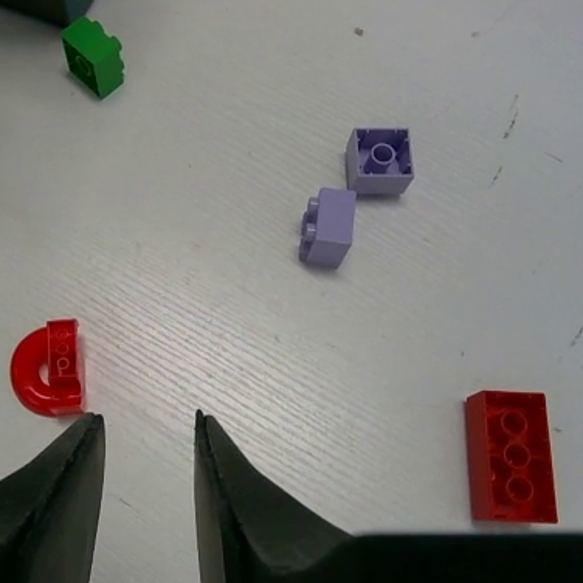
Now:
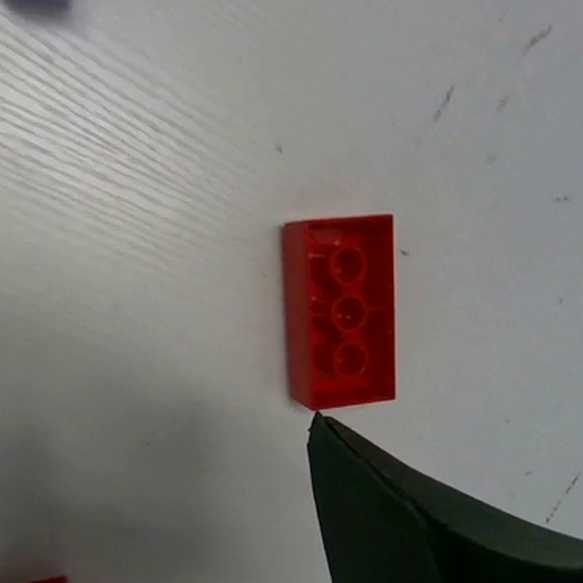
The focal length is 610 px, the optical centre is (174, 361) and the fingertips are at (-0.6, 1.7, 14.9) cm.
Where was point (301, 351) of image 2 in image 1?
[479, 480]
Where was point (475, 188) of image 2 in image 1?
out of view
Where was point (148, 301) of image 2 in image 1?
[372, 438]
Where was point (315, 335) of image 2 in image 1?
[490, 470]
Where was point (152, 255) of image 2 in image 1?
[376, 409]
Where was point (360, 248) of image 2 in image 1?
[522, 413]
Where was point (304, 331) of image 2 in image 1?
[481, 466]
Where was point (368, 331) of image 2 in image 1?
[532, 470]
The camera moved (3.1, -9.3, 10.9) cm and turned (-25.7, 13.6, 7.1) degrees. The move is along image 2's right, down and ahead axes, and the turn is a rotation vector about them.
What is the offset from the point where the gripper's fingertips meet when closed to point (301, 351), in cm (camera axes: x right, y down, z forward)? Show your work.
Match in image 1: (479, 480)
Lens distortion: small
Without the rotation = (479, 480) rotated by (25.7, -13.6, -7.1) degrees = (313, 174)
Shift in y = 174 - 351 = -177 px
Pixels from centre = 174 - 361 = -187 px
Depth = (focal length * move down - pixels from centre * move ahead) / shift = (610 * (-9.3) - (-187) * 10.9) / (-177) = (-5673 - (-2038.3)) / (-177) = -3634.7 / (-177) = 20.5 cm
Right of the camera = (x - centre x) * depth / focal length = (301 - 174) * 20.5 / 610 = 4.3 cm
Down from the camera = (y - centre y) * depth / focal length = (351 - 361) * 20.5 / 610 = -0.3 cm
From the fingertips = (right, down, depth) - fingertips = (4.3, -0.3, 20.5) - (-0.6, 1.7, 14.9) = (4.9, -2.0, 5.6) cm
Between the fingers? no
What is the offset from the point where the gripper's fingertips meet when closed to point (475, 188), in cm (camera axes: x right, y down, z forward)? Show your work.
Match in image 1: out of view, so can't triangulate
Depth: about 22.7 cm
Right of the camera = (x - centre x) * depth / focal length = (475 - 174) * 22.7 / 610 = 11.2 cm
Down from the camera = (y - centre y) * depth / focal length = (188 - 361) * 22.7 / 610 = -6.4 cm
From the fingertips = (right, down, depth) - fingertips = (11.2, -6.4, 22.7) - (-0.6, 1.7, 14.9) = (11.8, -8.1, 7.8) cm
Between the fingers? no
